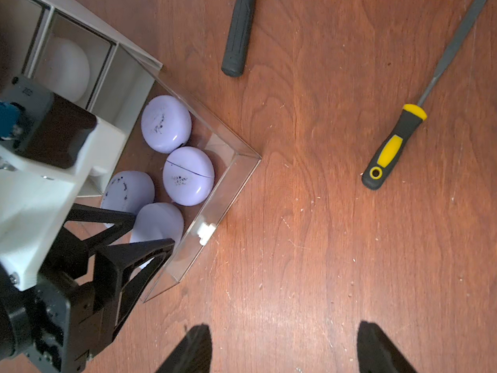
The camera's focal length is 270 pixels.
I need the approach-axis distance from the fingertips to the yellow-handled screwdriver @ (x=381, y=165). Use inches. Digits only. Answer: 4.4
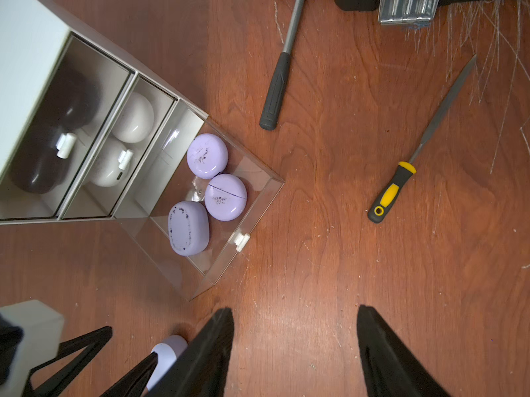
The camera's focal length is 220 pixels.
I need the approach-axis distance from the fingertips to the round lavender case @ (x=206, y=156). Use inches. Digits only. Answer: 7.2
